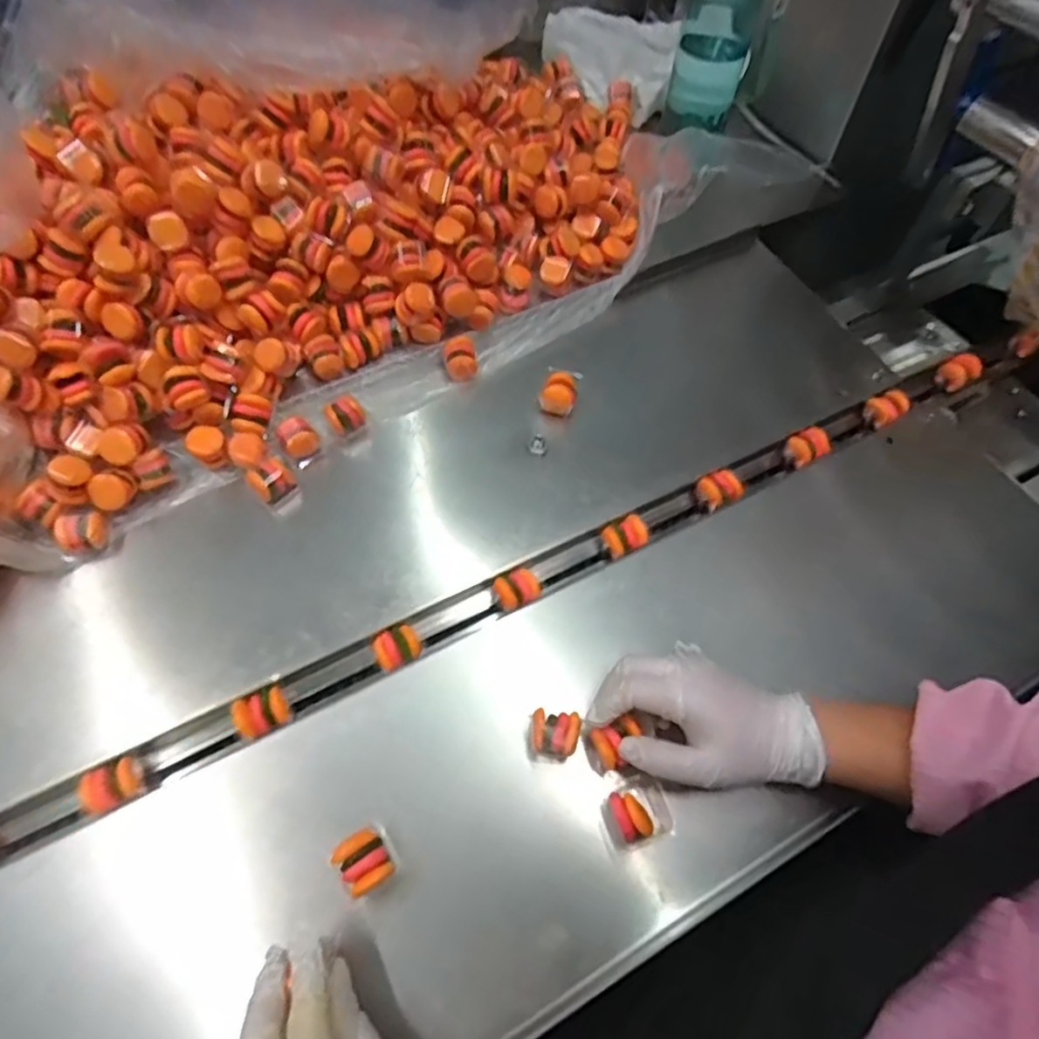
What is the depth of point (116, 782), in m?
0.423
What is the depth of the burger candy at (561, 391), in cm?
60.5
